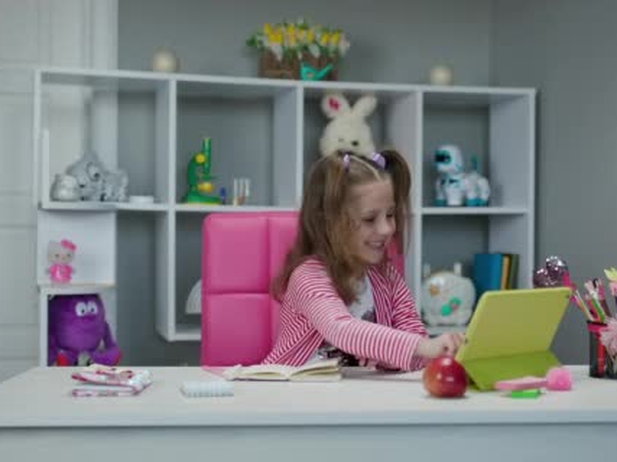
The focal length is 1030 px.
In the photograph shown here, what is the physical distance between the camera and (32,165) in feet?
12.1

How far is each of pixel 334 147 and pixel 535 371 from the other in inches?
79.8

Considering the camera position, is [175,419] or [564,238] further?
[564,238]

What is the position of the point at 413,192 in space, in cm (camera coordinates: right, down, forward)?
(37, -13, 356)

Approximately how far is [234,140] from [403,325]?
1.77m

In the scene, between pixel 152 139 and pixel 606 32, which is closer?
pixel 606 32

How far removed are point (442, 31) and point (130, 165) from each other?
131cm

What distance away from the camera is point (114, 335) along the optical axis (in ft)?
12.1

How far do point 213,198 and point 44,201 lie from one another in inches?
22.1

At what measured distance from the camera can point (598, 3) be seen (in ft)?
10.5

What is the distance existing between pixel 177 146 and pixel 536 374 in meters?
2.28

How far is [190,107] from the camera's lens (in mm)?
3745

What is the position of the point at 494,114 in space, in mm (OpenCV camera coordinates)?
(712, -444, 3904)

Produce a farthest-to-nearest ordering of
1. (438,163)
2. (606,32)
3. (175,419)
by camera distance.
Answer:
(438,163), (606,32), (175,419)

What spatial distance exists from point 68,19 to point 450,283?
1.66 meters

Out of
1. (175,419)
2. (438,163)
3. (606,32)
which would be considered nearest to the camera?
(175,419)

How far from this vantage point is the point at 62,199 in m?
3.34

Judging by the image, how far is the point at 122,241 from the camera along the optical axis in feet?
12.2

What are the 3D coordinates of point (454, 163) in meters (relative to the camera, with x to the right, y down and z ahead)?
(0.53, -0.24, 3.70)

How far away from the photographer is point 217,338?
7.25 feet

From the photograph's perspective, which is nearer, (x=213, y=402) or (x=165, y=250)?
(x=213, y=402)

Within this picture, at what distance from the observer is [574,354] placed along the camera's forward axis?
11.0 feet

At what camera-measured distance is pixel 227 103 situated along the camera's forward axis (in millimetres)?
3773
